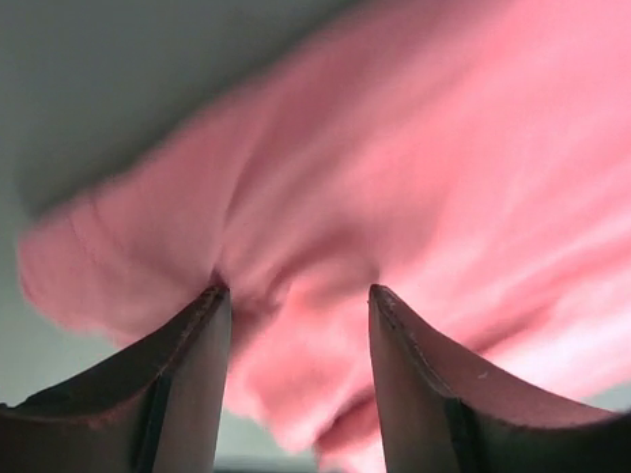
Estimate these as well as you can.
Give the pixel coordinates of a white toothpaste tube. I don't see the white toothpaste tube anywhere in the frame.
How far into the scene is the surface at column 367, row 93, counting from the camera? 4.5 inches, roughly.
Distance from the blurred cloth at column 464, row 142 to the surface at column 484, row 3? About 1.3 inches, straight-line.
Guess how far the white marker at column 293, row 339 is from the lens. I can't find the white marker in this picture.
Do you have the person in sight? No
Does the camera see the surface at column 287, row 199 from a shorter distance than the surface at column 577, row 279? Yes
